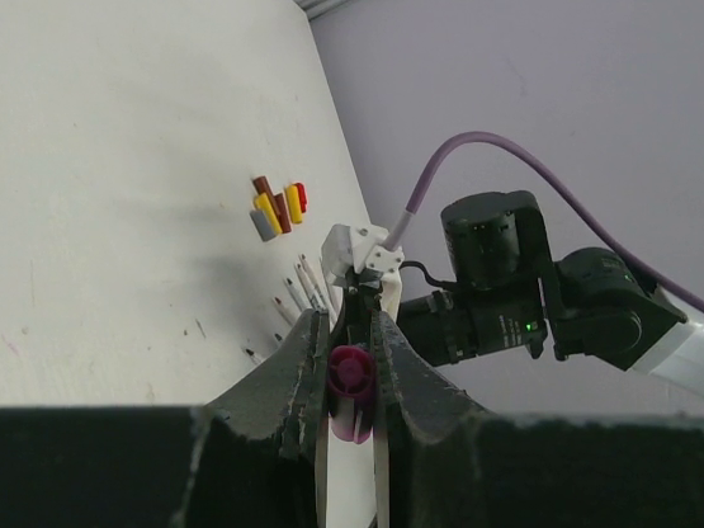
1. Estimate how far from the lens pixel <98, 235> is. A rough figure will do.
approximately 29 cm
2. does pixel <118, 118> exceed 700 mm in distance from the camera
no
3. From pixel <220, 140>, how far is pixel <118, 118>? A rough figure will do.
approximately 12 cm
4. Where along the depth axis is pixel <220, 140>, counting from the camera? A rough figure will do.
approximately 45 cm
